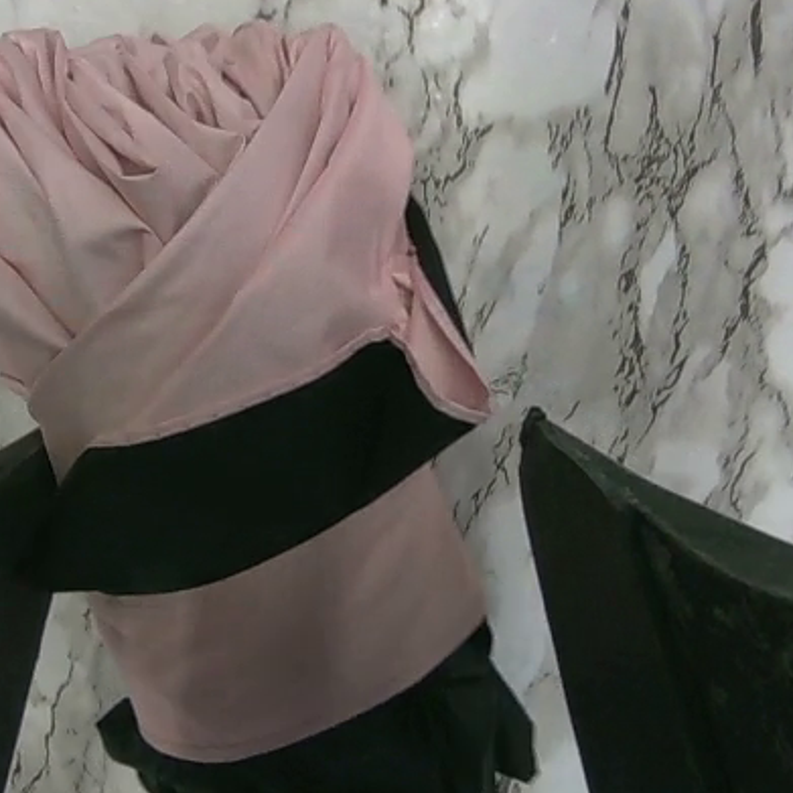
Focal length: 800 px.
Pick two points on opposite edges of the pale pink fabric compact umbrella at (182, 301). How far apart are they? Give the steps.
Actual span ≈ 11.2 cm
Edges: (38, 31), (395, 698)
Apparent span = √((395 - 38)² + (698 - 31)²) = 757 px
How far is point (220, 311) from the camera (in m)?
0.105
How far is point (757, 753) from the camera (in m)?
0.066
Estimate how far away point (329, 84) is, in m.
0.119
